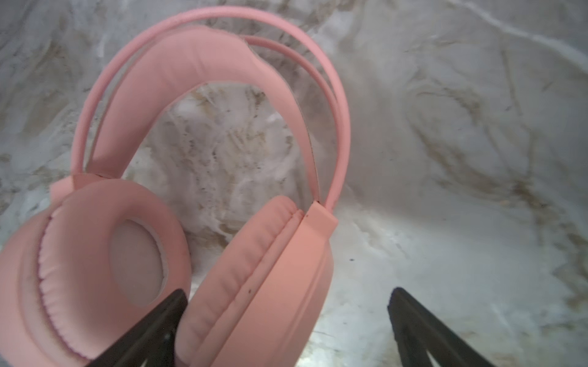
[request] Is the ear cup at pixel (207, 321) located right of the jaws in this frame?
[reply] no
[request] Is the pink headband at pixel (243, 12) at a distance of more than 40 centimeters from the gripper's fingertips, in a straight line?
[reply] no
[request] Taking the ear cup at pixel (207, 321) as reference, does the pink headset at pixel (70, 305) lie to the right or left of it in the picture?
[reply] left
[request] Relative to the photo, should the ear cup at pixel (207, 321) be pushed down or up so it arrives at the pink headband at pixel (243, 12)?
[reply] up
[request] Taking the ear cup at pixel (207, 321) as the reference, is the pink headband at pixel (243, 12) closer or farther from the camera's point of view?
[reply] farther
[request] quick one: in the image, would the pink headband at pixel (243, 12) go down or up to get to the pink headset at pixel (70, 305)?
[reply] down
